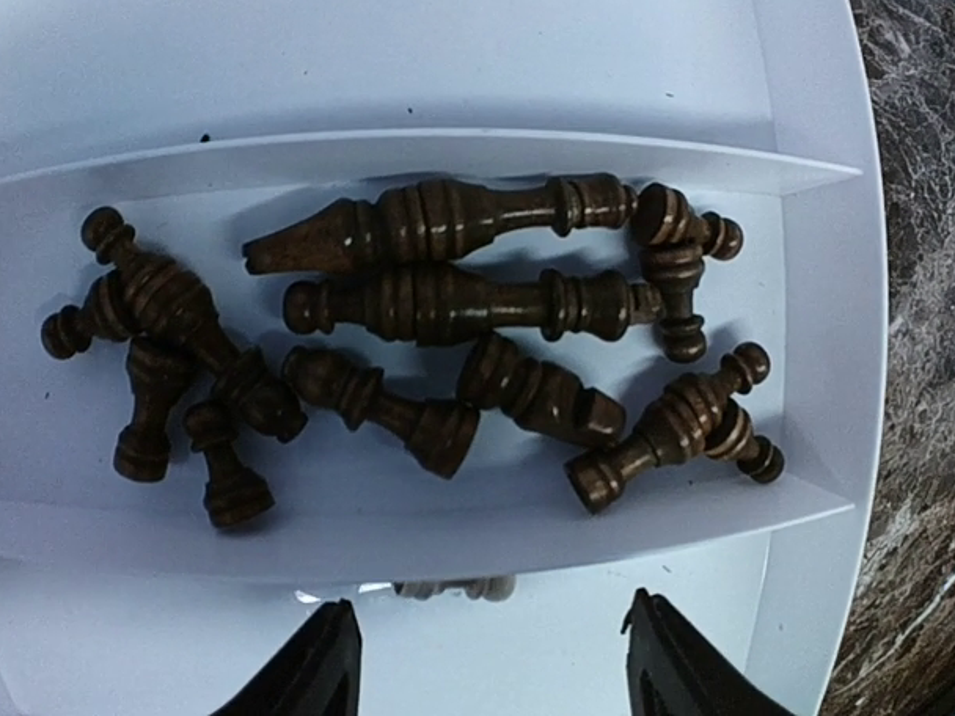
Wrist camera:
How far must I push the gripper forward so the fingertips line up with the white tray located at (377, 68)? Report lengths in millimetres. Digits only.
67

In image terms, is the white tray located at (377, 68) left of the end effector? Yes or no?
Yes.

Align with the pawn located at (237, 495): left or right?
left

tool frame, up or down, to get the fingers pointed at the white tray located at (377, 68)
up

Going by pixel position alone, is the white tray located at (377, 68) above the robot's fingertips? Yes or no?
Yes.

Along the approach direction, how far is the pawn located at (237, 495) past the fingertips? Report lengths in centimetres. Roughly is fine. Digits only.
2

